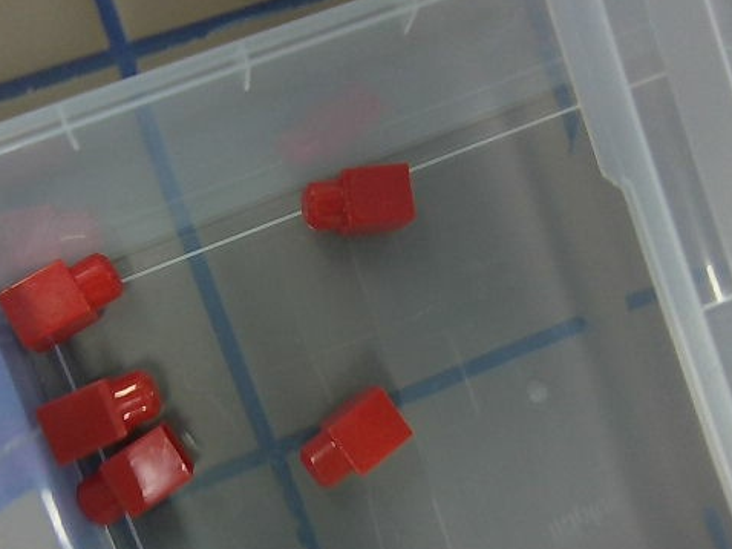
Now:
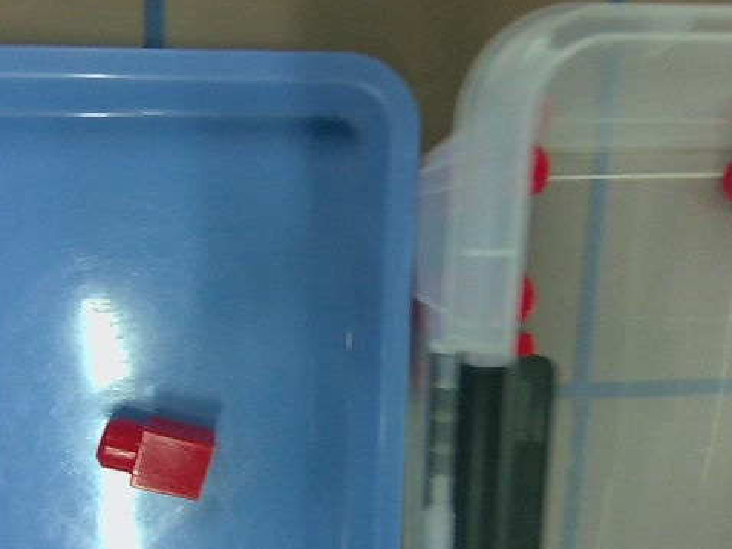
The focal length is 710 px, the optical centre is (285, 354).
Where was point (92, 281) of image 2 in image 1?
out of view
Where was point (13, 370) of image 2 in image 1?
out of view
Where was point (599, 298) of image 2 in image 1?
[246, 360]
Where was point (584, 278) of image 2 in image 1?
[222, 347]
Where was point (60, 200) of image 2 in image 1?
out of view
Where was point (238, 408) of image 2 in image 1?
out of view
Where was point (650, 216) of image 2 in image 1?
[261, 269]
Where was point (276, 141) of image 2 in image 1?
out of view
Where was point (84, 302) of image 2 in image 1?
out of view
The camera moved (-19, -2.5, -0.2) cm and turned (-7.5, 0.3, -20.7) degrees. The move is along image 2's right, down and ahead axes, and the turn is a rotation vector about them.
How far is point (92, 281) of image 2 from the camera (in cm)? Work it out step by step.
In image 1: out of view, so can't triangulate
Depth ~ 37.0 cm
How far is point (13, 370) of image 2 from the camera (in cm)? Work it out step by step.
In image 1: out of view, so can't triangulate
Depth ~ 37.3 cm
